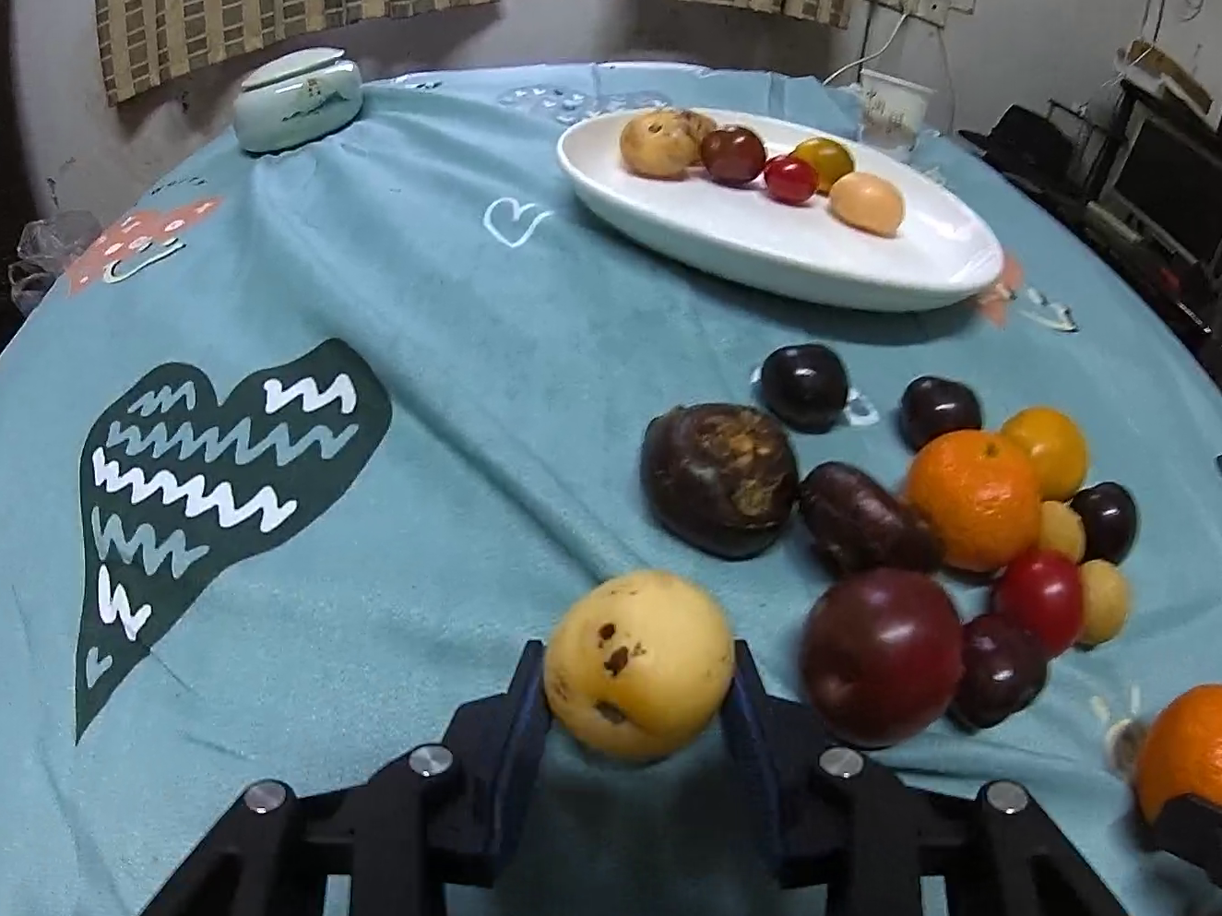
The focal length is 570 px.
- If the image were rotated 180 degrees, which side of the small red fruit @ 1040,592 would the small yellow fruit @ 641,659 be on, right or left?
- Right.
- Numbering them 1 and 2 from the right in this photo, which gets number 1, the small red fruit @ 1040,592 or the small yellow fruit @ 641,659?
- The small red fruit.
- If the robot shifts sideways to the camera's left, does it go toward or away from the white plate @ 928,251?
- Away from.
